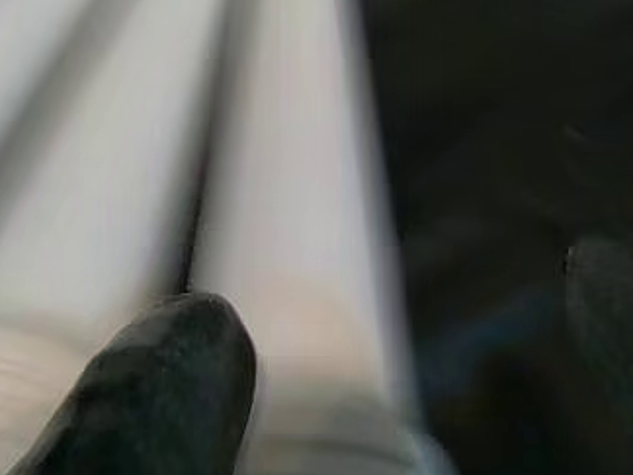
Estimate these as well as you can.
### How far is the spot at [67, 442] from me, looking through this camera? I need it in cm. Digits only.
6.7

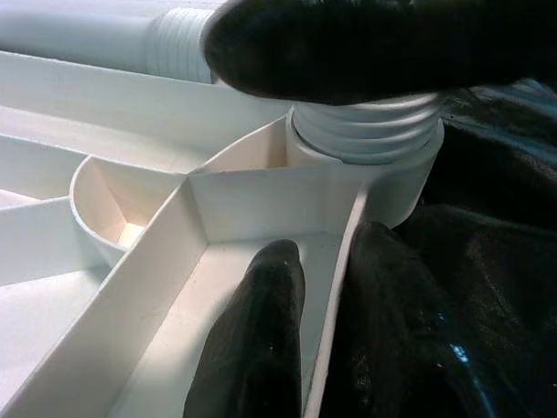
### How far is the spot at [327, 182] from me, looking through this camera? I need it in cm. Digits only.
11.6

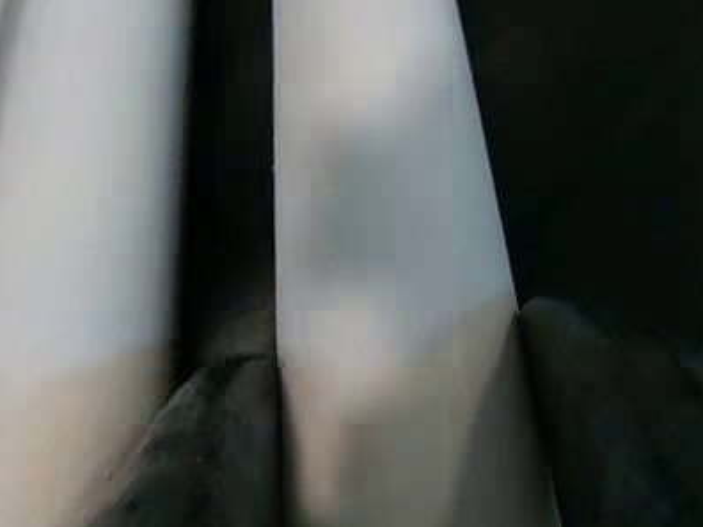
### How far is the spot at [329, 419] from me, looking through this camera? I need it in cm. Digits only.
8.9

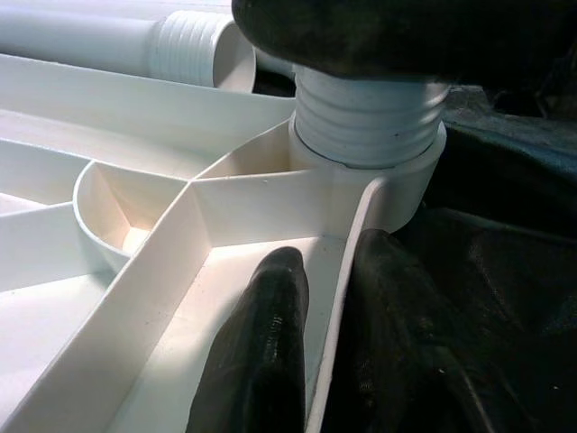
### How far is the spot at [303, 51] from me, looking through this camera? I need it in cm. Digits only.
7.3

